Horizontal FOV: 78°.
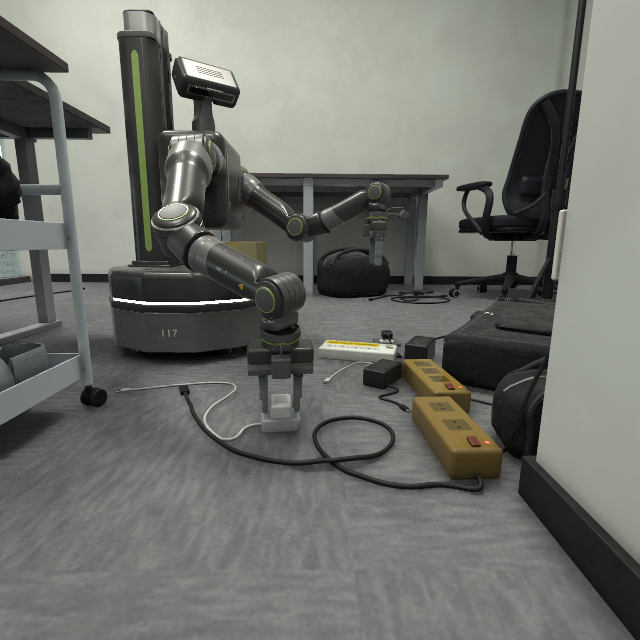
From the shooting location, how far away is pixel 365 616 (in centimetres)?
36.8

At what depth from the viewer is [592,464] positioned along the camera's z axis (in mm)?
419

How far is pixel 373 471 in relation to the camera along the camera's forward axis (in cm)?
60.1

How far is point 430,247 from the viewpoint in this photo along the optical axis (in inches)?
127.24

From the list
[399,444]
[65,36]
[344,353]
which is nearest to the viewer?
[399,444]

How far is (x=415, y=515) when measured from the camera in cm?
50.4

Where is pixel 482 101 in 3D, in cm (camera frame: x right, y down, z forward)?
(124.5, -167.3, 302.0)

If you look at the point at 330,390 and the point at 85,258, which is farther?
the point at 85,258

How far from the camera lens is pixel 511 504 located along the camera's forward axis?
527 millimetres

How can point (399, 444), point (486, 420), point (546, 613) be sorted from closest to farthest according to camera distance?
point (546, 613) → point (399, 444) → point (486, 420)

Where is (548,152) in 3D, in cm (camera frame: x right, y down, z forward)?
(119.4, -87.5, 206.0)

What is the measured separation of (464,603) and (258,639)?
19.7 cm

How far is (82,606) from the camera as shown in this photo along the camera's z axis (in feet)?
1.233

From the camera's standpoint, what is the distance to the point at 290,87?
299.2 centimetres

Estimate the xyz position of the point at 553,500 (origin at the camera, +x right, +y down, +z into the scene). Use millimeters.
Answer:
(277, 214, 467)

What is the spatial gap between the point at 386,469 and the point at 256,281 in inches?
14.03

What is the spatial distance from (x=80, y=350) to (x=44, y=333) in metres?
0.872

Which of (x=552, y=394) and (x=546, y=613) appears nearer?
(x=546, y=613)

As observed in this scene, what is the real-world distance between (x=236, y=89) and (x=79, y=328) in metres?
0.847

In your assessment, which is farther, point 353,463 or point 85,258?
point 85,258

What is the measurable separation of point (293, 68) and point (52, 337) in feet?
8.565

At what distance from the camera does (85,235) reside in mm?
3193

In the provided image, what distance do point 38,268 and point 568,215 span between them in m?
1.698
